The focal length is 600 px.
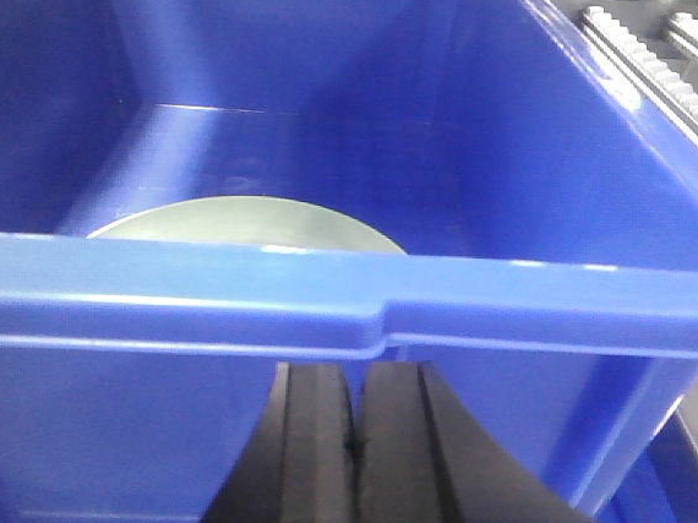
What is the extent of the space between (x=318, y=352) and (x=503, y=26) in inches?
12.68

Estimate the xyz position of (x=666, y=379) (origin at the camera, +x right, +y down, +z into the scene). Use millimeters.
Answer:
(85, 31, 163)

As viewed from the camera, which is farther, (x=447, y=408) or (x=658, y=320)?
(x=658, y=320)

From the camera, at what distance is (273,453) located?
86mm

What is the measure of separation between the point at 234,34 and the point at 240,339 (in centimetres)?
45.3

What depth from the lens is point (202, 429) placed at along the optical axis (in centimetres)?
18.7

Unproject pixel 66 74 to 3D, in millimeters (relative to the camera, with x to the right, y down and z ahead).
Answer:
(-210, -140, 452)

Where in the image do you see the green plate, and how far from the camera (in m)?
(251,227), 0.399 m

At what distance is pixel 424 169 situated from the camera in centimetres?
50.7

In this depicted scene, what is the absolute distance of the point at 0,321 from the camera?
0.128m

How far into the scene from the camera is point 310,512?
0.074 meters

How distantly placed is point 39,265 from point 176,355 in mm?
40

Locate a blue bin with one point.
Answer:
(367, 299)

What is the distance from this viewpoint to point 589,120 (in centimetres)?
26.1

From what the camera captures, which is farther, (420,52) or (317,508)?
(420,52)

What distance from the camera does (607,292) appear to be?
5.66 inches

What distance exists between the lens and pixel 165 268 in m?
0.137

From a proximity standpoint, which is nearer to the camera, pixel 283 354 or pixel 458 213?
pixel 283 354

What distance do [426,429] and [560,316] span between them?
2.44 inches
